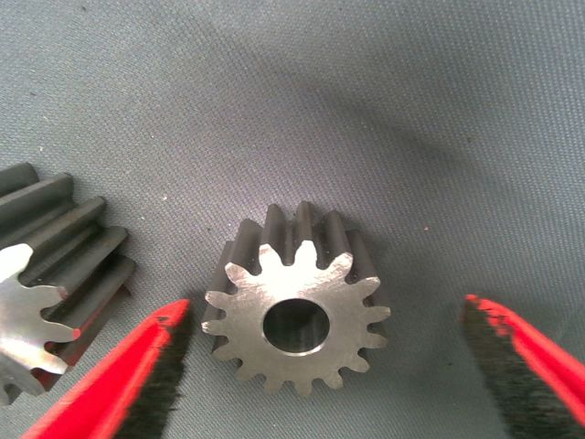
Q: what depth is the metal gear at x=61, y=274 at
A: 0.075 m.
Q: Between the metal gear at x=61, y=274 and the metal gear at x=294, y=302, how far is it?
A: 0.055 m.
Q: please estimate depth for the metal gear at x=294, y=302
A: 0.095 m.
